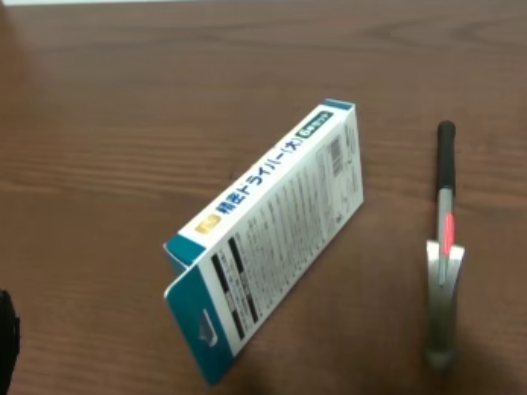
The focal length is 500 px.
Query: From the image, estimate how long the box at <243, 249> really is. I need it in millimeters. No need to be exact. Say it as you would aloud.
Result: one hundred forty-six millimetres
